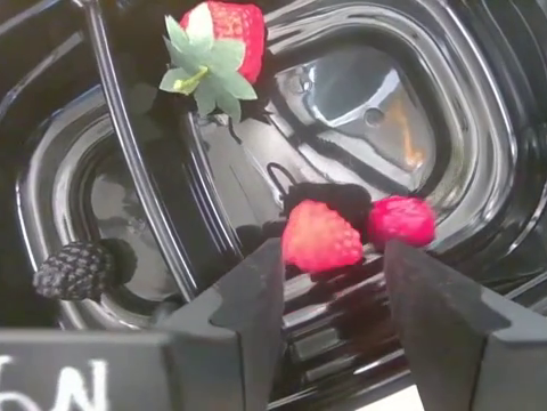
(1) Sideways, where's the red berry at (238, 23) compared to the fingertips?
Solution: left 1.2 in
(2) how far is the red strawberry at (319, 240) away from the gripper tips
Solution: roughly 0.5 in
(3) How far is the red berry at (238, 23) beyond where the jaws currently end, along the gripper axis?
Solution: roughly 1.7 in
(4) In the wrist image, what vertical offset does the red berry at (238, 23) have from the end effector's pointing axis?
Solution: up 2.7 in
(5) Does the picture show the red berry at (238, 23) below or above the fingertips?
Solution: above
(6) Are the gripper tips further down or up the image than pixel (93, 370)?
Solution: up
